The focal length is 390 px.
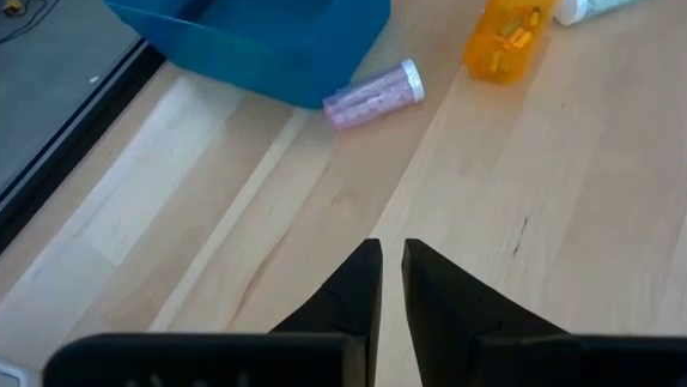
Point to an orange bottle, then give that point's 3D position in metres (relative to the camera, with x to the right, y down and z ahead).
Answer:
(514, 30), at (0.104, -0.099, 0.231)

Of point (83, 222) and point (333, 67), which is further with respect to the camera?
point (83, 222)

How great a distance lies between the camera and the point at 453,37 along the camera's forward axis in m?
0.277

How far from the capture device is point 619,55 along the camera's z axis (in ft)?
0.780

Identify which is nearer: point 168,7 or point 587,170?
point 587,170

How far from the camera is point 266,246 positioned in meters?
0.234

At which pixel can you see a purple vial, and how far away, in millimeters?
(374, 92), 244 millimeters

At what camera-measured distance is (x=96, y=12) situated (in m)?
1.921

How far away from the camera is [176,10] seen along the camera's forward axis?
325mm

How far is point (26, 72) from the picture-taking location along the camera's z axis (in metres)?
1.796

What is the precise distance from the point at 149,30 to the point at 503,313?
12.11 inches

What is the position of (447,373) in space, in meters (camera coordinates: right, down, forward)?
(0.020, 0.034, 0.072)

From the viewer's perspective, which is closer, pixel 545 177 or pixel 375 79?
pixel 545 177

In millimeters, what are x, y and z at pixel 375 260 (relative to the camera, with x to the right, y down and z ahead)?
(7, 16, 90)

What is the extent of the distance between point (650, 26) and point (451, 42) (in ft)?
0.409

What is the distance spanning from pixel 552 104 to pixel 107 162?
1.038 feet

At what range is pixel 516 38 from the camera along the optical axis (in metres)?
0.231

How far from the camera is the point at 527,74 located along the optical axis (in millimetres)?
247

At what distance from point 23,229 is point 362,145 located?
252 mm
